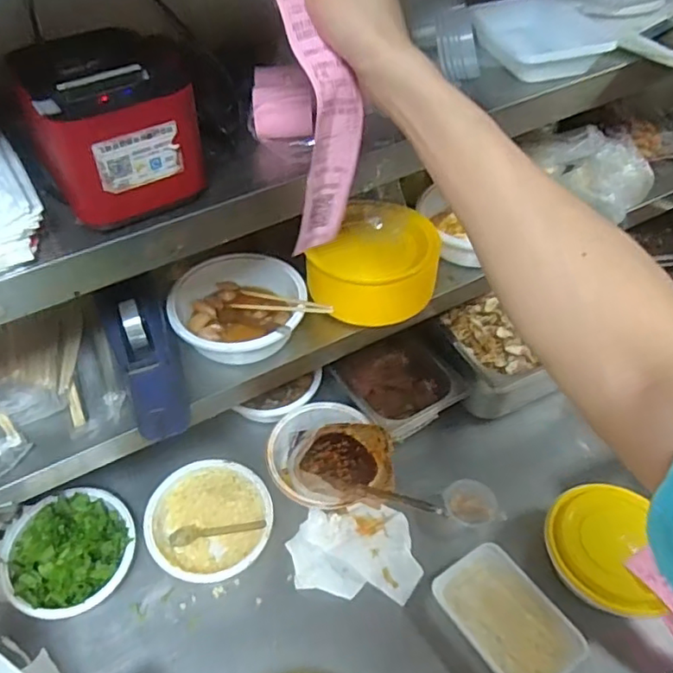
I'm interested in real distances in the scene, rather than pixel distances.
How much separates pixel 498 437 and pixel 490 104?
0.491 meters

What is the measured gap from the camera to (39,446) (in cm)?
63.3

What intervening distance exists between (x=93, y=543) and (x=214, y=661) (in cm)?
21.5

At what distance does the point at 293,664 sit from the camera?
714mm

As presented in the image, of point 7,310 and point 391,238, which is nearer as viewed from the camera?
point 7,310

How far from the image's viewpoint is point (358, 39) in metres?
0.395

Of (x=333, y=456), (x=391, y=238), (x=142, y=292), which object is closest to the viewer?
(x=142, y=292)

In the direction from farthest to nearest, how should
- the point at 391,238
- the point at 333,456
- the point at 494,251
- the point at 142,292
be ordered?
1. the point at 333,456
2. the point at 391,238
3. the point at 142,292
4. the point at 494,251

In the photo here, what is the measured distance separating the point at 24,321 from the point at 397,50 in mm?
571

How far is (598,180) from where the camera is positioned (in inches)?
33.43

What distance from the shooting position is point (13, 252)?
45.3cm

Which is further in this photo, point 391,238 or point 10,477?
point 391,238

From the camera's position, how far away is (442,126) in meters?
0.388

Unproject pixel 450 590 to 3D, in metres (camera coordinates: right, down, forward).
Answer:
(0.144, 0.325, 0.749)

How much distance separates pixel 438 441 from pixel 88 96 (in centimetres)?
72.1

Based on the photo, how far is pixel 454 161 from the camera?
38.8cm

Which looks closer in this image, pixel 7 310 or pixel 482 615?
pixel 7 310

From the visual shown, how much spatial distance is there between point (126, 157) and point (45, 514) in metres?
0.530

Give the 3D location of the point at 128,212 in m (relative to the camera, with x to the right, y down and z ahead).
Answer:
(-0.176, -0.104, 0.485)

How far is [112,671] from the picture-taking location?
2.303ft

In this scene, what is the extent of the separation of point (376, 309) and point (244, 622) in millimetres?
446

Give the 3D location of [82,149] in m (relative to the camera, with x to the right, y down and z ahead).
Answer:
(-0.196, -0.144, 0.441)

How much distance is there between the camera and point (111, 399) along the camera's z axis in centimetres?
65.9
